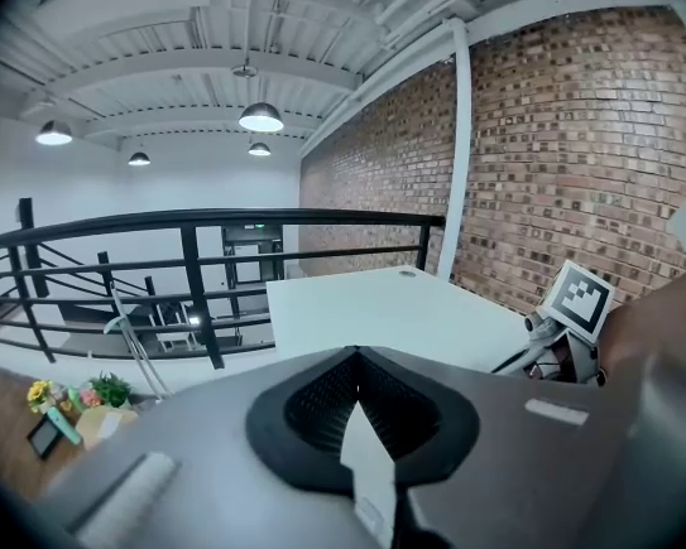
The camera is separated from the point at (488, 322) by forty-one centimetres.
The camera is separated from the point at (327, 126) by three hundred two centimetres.
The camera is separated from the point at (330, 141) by three hundred twenty-two centimetres.
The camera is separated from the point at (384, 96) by one hundred sixty-five centimetres.
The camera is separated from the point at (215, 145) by three hundred ninety-four centimetres.
